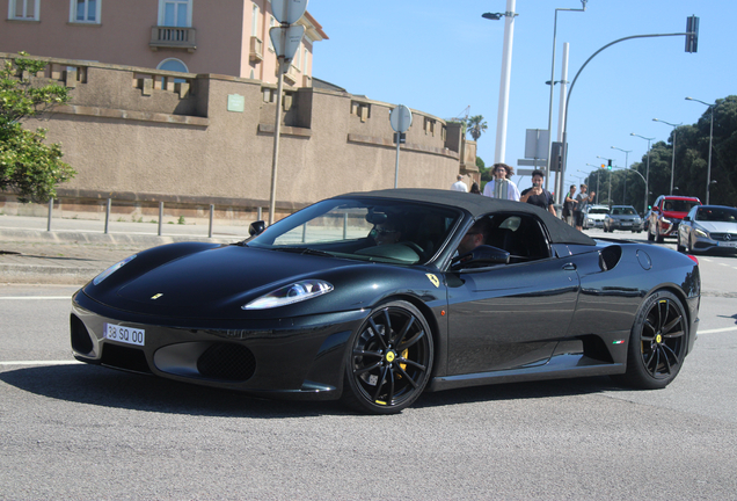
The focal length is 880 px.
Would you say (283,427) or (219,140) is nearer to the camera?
(283,427)

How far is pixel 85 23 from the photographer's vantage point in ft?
121

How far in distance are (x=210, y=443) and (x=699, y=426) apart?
2.92 meters

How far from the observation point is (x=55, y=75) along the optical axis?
25062 mm

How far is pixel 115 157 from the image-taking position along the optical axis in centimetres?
2594

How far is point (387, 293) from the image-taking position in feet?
15.2

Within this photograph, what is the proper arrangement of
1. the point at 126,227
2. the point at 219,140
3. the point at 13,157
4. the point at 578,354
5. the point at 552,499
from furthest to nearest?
the point at 219,140
the point at 126,227
the point at 13,157
the point at 578,354
the point at 552,499

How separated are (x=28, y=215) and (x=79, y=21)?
16.4 m

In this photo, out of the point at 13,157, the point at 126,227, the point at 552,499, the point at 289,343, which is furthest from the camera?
the point at 126,227

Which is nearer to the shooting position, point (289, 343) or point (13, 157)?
point (289, 343)

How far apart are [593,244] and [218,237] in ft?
48.0

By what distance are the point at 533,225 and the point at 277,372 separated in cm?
232

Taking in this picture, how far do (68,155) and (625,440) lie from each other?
76.7 ft

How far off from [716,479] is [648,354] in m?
2.19

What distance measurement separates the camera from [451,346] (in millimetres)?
4961

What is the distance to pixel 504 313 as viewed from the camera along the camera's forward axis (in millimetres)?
5227

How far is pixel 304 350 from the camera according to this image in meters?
4.35

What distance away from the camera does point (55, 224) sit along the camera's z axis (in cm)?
2022

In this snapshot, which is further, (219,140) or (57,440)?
(219,140)

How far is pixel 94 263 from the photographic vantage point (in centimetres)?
1222

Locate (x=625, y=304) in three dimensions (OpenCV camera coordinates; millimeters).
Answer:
(1743, 366, 5953)

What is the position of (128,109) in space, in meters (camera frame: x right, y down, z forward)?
(-7.11, -4.17, 25.94)

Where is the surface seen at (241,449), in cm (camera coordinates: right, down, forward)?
(-57, 89, 390)
